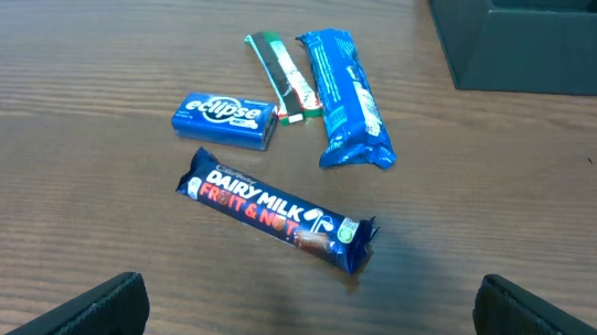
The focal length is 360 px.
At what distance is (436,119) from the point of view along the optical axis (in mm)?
315

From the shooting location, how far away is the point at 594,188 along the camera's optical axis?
263mm

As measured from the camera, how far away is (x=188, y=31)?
420 millimetres

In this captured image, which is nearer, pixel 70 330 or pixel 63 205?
pixel 70 330

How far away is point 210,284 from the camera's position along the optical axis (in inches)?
8.84

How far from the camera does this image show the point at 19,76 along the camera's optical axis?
369mm

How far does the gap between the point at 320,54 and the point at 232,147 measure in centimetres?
11.4

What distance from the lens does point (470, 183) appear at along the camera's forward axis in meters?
0.270

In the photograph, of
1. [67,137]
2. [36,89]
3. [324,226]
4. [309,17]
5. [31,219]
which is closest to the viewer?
[324,226]

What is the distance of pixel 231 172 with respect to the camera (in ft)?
0.849

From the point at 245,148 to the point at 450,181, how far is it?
16.4 cm

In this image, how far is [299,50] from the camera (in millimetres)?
389

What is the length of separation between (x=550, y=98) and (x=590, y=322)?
21.3 centimetres

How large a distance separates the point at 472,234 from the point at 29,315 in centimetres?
28.5

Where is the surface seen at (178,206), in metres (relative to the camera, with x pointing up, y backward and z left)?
(-0.028, -0.263, 0.087)

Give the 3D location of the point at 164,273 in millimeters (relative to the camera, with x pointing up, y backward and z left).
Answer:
(-68, -230, 85)

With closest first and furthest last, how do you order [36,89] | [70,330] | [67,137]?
[70,330] → [67,137] → [36,89]

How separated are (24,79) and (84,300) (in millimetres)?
389

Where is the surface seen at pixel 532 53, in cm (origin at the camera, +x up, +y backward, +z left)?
(9.8, -29.9, -20.1)

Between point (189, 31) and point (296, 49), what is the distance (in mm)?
132

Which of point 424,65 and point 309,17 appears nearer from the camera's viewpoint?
point 424,65

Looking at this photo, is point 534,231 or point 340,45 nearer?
point 534,231

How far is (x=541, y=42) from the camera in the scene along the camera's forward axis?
29.0 cm
